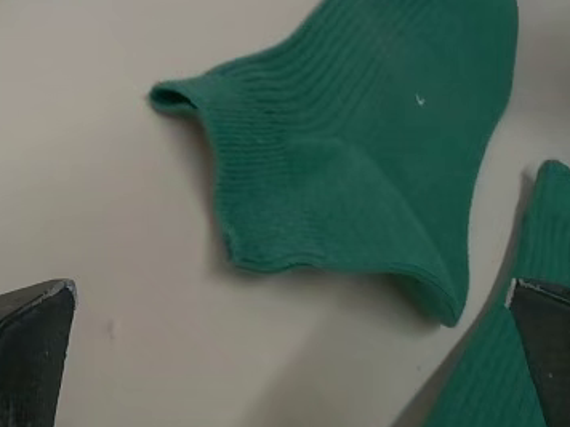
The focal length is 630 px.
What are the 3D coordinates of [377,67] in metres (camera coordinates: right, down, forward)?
(0.029, -0.046, 0.206)

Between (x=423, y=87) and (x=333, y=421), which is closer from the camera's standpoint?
(x=333, y=421)

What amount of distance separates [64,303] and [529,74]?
0.245 metres

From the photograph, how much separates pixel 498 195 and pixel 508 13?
0.102 meters

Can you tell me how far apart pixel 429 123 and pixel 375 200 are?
0.183 feet

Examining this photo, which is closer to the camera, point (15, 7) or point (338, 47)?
point (15, 7)

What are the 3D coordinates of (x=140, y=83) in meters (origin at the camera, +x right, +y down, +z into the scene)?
(-0.037, -0.033, 0.161)

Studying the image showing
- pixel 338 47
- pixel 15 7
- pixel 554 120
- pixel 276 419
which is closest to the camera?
pixel 276 419

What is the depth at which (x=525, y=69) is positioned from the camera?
281 mm

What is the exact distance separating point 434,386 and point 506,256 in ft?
0.201

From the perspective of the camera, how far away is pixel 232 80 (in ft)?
0.553

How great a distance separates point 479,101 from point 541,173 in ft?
0.112

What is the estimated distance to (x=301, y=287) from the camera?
0.151 metres

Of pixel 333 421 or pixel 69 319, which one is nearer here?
pixel 69 319

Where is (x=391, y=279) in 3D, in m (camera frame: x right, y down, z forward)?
(0.028, 0.017, 0.168)

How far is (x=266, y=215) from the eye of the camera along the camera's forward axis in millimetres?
149

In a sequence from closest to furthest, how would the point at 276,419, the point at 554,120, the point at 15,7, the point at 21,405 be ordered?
1. the point at 21,405
2. the point at 276,419
3. the point at 15,7
4. the point at 554,120

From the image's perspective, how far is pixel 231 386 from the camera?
0.416 feet

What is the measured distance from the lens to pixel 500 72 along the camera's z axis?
0.832ft

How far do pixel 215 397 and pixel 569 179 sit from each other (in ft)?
0.529

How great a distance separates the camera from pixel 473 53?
0.811 ft

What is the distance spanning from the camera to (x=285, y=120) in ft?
0.560

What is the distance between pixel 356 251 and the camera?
0.494ft
